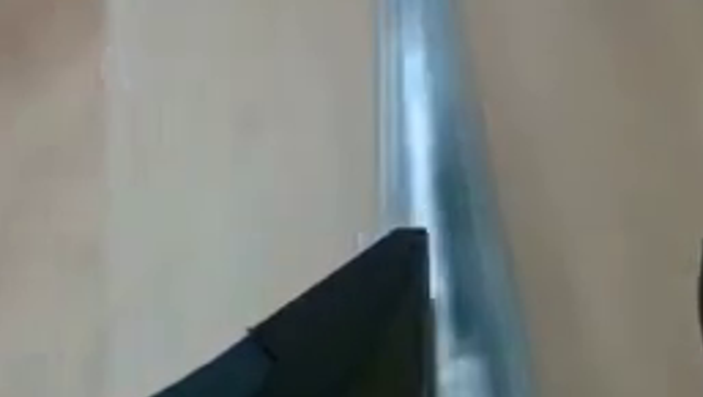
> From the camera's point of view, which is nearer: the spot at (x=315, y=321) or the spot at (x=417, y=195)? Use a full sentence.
Weighing the spot at (x=315, y=321) against the spot at (x=417, y=195) for camera distance, the nearer is the spot at (x=315, y=321).
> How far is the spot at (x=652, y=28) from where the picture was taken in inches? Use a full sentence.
As far as I can tell, the spot at (x=652, y=28) is 5.7 in from the camera.
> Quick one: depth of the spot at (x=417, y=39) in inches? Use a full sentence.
From the lens, the spot at (x=417, y=39) is about 5.8 in away.
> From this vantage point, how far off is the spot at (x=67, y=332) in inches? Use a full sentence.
As far as I can tell, the spot at (x=67, y=332) is 5.4 in from the camera.
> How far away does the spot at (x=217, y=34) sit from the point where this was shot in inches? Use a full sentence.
The estimated depth of the spot at (x=217, y=34) from the camera is 6.0 in.
